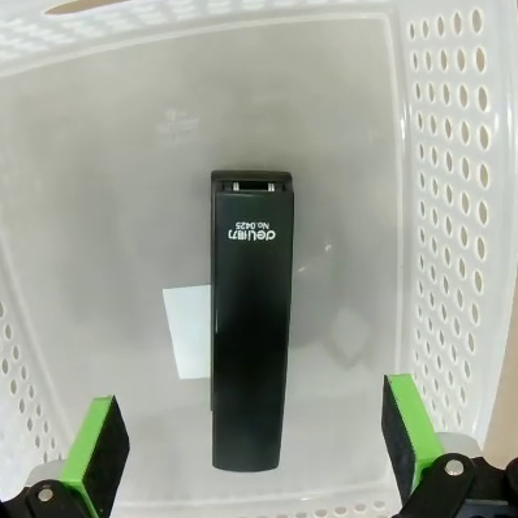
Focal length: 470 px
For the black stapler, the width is 1.1 inches.
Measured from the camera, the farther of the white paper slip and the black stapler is the white paper slip.
